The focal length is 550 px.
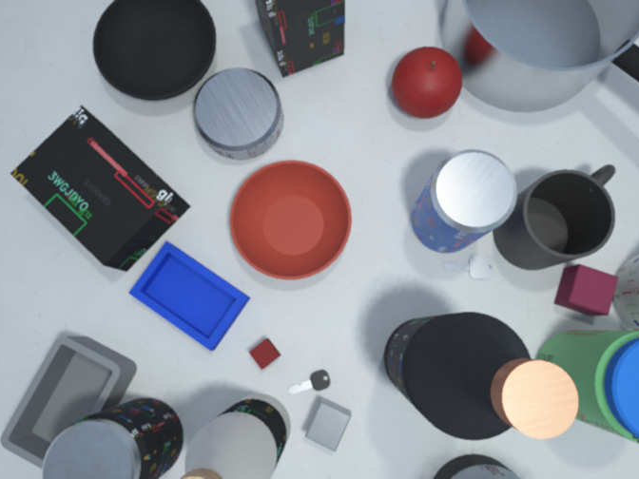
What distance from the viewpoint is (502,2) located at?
1.848ft

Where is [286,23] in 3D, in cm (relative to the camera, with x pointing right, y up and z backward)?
(-2.8, 18.6, -47.0)

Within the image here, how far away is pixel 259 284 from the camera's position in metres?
0.53

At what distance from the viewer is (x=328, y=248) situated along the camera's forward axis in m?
0.52

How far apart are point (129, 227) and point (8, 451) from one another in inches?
9.50

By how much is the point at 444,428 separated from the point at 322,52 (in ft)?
1.24

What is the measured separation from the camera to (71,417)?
0.51 meters

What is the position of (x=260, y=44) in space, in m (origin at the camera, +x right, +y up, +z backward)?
(-0.062, 0.203, -0.569)

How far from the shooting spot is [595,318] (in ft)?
1.68

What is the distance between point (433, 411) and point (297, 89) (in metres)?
0.36

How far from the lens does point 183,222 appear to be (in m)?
0.54

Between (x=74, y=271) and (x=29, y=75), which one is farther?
(x=29, y=75)

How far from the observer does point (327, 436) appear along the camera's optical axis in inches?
18.69

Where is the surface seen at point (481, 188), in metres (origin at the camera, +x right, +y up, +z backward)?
(0.123, 0.039, -0.412)

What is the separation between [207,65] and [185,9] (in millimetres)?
77

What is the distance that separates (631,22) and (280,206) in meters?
0.36

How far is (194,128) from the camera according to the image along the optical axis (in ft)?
1.83

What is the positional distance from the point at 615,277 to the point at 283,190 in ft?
1.03

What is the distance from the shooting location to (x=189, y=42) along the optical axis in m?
0.57
